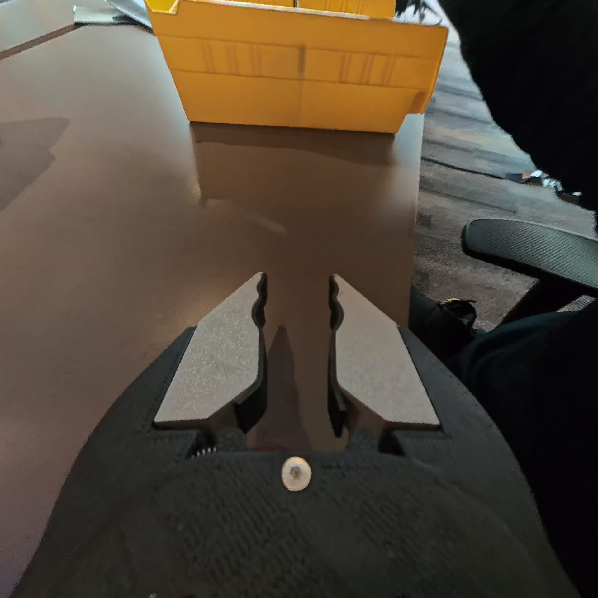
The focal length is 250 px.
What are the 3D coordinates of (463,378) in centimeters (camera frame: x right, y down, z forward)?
(18.3, 8.8, 27.8)

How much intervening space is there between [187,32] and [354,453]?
0.349m

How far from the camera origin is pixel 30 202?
0.731 ft

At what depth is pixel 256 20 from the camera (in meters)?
0.224

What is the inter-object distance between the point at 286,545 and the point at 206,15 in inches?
13.77

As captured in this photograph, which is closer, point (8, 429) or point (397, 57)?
point (8, 429)

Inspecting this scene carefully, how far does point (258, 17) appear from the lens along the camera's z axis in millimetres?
222

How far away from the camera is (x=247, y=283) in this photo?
120 millimetres

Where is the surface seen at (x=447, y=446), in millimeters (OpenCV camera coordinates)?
(34, 34, 58)

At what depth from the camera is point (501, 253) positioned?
32.1 cm

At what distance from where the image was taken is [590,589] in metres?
0.150

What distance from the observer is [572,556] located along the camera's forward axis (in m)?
0.159

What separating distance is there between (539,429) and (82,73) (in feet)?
2.139

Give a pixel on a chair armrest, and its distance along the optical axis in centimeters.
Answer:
(530, 249), 32.2 centimeters

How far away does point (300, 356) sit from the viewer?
174mm

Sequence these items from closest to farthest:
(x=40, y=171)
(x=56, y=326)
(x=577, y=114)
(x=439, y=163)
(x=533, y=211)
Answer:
(x=56, y=326) < (x=577, y=114) < (x=40, y=171) < (x=533, y=211) < (x=439, y=163)

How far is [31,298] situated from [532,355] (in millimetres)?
409

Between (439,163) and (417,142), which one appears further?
(439,163)
